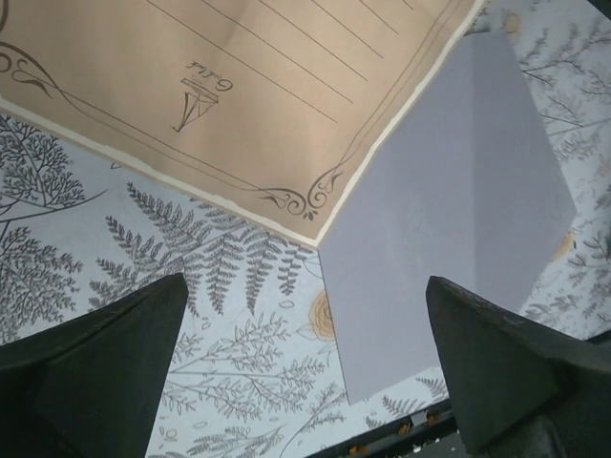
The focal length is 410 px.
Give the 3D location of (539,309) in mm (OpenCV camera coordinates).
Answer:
(194, 67, 334)

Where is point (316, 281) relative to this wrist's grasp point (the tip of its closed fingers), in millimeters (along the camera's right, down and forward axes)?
(7, 10, 90)

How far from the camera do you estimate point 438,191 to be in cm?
25.0

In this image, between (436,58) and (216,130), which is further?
(436,58)

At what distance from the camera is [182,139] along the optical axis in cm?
18.5

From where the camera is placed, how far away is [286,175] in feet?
0.688

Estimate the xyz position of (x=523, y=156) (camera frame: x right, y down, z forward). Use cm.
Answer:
(14.4, -4.8, 26.7)

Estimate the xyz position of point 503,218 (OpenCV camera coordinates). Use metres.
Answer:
(0.137, -0.008, 0.280)

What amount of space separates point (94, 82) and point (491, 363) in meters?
0.172

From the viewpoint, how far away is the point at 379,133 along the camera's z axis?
0.725 feet

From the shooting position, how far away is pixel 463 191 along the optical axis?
25.8 cm

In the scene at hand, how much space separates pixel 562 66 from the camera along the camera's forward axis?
0.254m

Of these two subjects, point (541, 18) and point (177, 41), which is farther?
point (541, 18)

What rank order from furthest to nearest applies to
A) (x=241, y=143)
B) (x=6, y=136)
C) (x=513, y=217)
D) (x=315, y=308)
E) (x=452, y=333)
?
(x=513, y=217) > (x=315, y=308) > (x=241, y=143) > (x=6, y=136) > (x=452, y=333)

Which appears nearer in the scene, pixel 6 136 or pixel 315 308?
pixel 6 136

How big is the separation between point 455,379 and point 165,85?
0.518 feet

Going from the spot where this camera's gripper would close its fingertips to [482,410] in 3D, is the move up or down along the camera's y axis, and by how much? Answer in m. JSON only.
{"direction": "down", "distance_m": 0.025}

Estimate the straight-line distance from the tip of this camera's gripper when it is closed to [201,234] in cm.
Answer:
7.6

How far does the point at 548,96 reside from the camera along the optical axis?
0.258m

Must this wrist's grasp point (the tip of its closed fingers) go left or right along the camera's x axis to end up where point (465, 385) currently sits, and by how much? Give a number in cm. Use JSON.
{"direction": "right", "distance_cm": 4.5}

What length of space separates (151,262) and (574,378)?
0.585 ft

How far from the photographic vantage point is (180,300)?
0.144 m

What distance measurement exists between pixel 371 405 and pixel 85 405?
0.248m

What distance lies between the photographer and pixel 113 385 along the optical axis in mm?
95

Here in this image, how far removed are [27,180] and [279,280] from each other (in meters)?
0.126

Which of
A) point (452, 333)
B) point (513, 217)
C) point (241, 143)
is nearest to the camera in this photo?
point (452, 333)

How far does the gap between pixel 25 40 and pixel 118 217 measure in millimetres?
75
